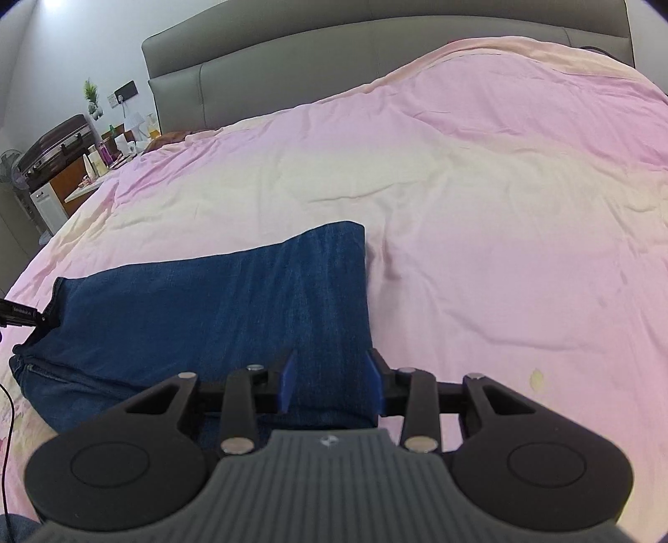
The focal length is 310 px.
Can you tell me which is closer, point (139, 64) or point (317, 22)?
point (317, 22)

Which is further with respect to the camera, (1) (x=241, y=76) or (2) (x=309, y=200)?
(1) (x=241, y=76)

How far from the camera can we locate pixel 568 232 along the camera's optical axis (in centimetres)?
28.1

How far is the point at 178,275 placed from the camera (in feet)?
1.18

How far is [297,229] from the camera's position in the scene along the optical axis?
0.38 meters

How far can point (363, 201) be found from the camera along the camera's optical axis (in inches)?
15.29

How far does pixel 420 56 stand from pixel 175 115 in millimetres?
944

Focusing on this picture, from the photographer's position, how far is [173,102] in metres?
0.99

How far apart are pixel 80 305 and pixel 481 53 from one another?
0.97m

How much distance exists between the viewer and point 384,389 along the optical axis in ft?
0.31

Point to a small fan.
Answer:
(13,176)

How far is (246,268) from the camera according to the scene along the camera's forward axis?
33.2 cm

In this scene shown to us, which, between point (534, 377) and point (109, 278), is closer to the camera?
point (534, 377)

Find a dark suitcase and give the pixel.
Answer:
(54, 144)

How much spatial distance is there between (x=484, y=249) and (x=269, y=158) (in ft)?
1.39

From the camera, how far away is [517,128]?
1.437 feet

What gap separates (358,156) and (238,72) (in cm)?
75.2

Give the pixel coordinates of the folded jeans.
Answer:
[250, 301]

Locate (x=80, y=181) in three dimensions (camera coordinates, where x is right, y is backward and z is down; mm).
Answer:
(-1472, -1308, -584)

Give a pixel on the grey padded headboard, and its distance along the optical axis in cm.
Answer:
(375,45), 72.8 cm

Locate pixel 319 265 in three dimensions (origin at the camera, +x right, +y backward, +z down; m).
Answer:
(-0.013, -0.296, -0.015)
